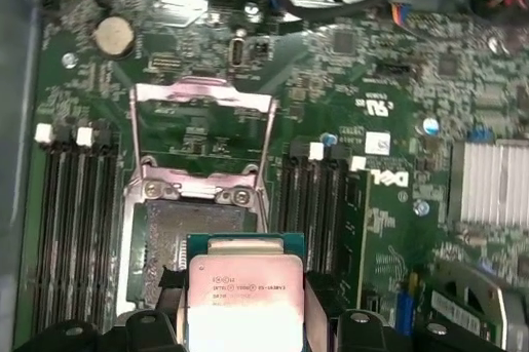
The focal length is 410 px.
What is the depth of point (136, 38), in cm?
21.9
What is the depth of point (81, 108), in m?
0.22
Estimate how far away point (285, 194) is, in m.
0.22
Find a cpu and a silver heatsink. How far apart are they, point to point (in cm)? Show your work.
Cpu: pixel (242, 309), depth ~ 15.0 cm
Silver heatsink: pixel (498, 182), depth ~ 21.2 cm
Gap in the image plane ~ 14.3 cm
Depth gap = 21.2 - 15.0 = 6.2 cm
Distance = sqrt(gap in the image plane**2 + depth gap**2) = sqrt(14.3**2 + 6.2**2) = 15.6 cm
